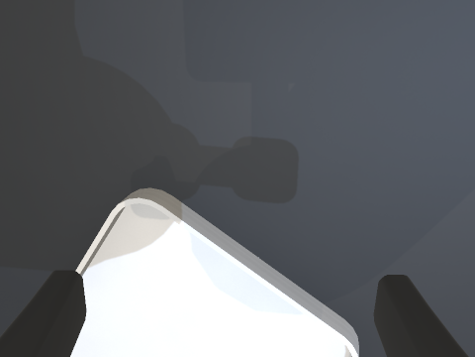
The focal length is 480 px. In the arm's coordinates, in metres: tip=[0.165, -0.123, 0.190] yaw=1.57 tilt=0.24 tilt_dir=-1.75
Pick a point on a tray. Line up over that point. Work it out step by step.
Tray: pixel (196, 323)
Going straight down, the gripper lands at: (288, 163)
Gap right in the picture: about -0.041 m
Gap up in the picture: about -0.088 m
Picture right, in the arm's axes = (cos(yaw), sin(yaw)) = (cos(1.57), sin(1.57)) = (0.001, 1.000)
Picture up, in the arm's axes = (-sin(yaw), cos(yaw)) = (-1.000, 0.001)
Move = gap right * picture right + gap up * picture up = -0.041 * (0.001, 1.000) + (-0.088) * (-1.000, 0.001) = (0.088, -0.041) m
Target = tip + move = (0.165, -0.123) + (0.088, -0.041) = (0.253, -0.164) m
Distance to move = sqrt(0.088^2 + (-0.041)^2) = 0.097 m
Lined up already (within 0.02 m)? 0.097 >= 0.02, so no
